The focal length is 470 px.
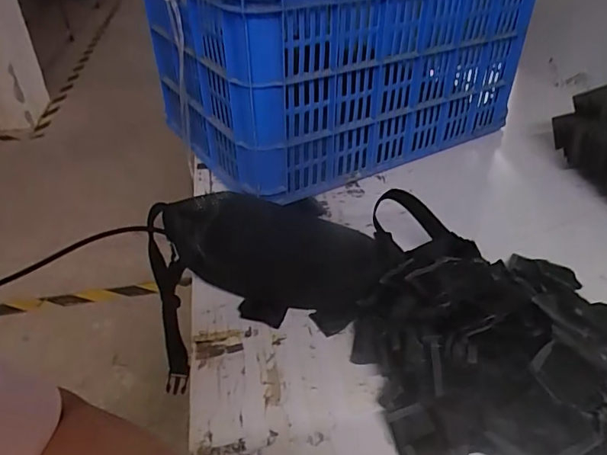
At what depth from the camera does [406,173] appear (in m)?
0.846

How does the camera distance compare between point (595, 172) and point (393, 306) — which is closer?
point (393, 306)

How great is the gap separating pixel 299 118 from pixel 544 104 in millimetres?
797

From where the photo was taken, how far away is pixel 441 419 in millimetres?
402

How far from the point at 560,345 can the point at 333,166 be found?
452mm

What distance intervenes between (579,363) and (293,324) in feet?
0.943

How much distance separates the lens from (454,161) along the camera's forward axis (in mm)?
892

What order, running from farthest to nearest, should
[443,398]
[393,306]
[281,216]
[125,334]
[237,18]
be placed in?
1. [125,334]
2. [281,216]
3. [237,18]
4. [393,306]
5. [443,398]

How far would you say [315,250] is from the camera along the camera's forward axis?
0.587 m

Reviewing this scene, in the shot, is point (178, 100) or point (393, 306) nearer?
point (393, 306)

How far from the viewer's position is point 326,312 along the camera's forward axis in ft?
1.784

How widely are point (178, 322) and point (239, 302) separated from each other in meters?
0.152

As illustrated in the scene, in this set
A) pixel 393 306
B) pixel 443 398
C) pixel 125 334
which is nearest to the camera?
pixel 443 398

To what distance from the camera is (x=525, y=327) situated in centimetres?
41.4

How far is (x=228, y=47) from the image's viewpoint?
2.038ft

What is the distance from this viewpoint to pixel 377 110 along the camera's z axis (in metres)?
0.740

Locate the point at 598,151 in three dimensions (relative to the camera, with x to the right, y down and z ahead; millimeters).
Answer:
(489, -126, 754)

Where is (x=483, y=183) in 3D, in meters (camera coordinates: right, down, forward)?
(0.349, -0.086, 0.901)

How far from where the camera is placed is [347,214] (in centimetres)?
72.5

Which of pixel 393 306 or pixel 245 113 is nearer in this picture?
pixel 393 306

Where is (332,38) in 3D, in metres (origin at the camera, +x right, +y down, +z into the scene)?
(0.043, -0.276, 0.685)

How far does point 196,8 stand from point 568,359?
60.1 centimetres

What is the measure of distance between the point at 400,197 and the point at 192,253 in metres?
0.259
